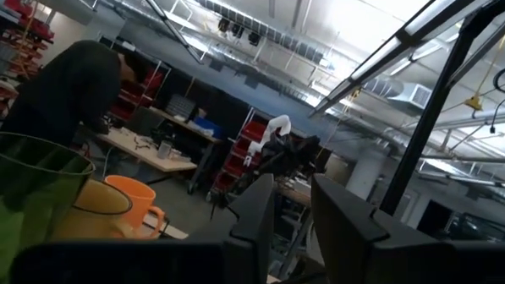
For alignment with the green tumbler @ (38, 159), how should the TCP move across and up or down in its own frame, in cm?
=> 26.3 centimetres left, then 6.1 centimetres down
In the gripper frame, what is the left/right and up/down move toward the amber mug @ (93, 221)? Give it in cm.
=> 22.7 centimetres left, then 14.5 centimetres down
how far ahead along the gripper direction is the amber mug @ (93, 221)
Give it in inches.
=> Approximately 7.0 inches
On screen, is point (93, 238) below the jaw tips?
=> Yes
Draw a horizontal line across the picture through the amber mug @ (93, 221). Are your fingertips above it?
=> Yes
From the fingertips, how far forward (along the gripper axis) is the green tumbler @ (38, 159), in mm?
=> Approximately 170 millimetres
